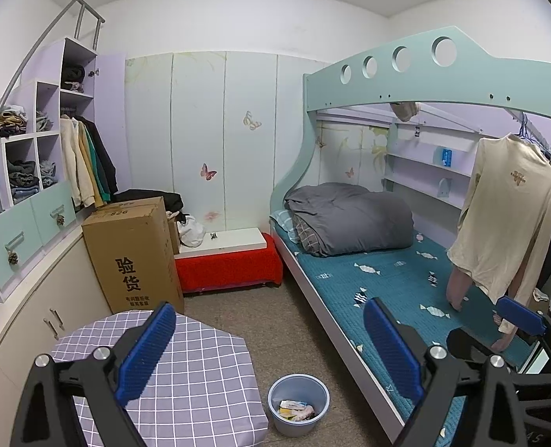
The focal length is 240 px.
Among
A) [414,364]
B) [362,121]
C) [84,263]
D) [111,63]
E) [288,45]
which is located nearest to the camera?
[414,364]

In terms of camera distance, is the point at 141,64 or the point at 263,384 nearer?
the point at 263,384

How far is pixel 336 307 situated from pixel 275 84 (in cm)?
160.0

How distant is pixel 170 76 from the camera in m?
1.409

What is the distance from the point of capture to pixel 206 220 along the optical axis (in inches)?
74.10

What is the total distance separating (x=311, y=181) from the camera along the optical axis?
1994 millimetres

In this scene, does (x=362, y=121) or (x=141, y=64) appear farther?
(x=362, y=121)

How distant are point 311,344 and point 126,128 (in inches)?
77.20

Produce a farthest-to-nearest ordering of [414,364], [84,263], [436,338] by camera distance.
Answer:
[84,263] > [436,338] > [414,364]

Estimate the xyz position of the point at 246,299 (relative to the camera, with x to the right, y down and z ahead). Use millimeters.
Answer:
(-216, 565, 1719)

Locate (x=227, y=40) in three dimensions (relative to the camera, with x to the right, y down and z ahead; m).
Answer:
(-0.346, -1.391, 1.417)

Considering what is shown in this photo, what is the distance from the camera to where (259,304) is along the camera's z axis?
168.2 cm

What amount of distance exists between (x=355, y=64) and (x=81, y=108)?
1834 mm

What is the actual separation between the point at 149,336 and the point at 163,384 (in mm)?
469

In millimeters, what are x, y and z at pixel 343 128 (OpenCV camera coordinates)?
(582, -812, 1895)

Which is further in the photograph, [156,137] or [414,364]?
[156,137]

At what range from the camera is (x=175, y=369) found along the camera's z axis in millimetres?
436

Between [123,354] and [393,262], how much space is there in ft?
5.180

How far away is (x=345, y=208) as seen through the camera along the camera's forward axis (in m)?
1.548

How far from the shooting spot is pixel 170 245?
56.98 inches

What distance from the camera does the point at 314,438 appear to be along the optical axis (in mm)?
745

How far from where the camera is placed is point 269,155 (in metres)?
1.838

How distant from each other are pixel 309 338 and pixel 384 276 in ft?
1.922
